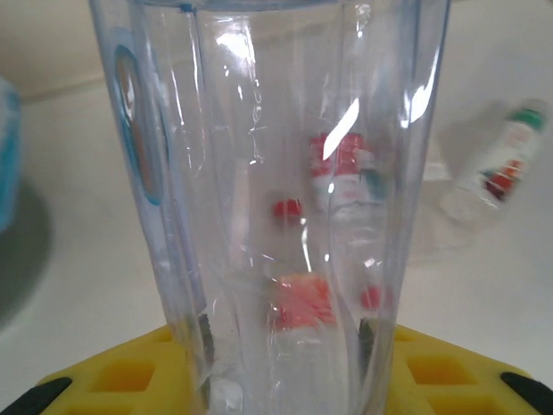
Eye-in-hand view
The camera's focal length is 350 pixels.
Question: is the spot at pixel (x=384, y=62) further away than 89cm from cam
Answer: No.

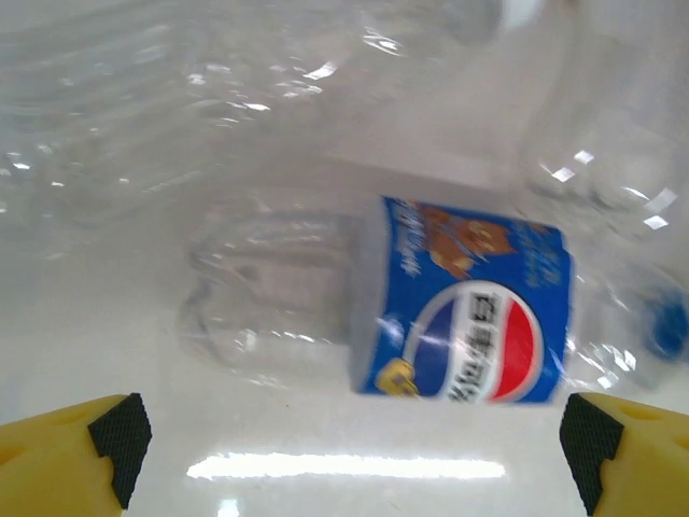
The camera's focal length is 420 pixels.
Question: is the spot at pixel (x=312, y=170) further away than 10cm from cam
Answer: Yes.

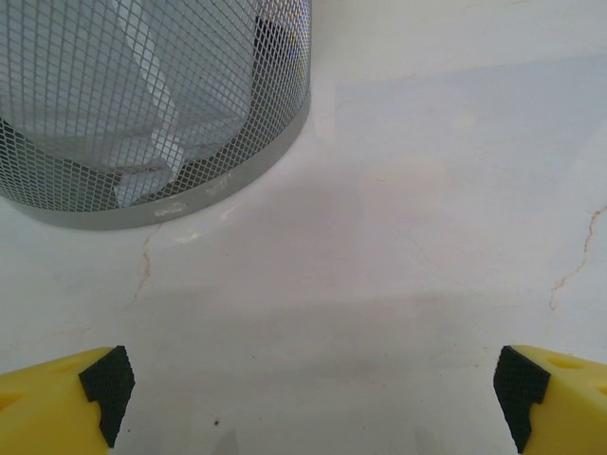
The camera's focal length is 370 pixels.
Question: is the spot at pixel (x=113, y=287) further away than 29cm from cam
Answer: No.

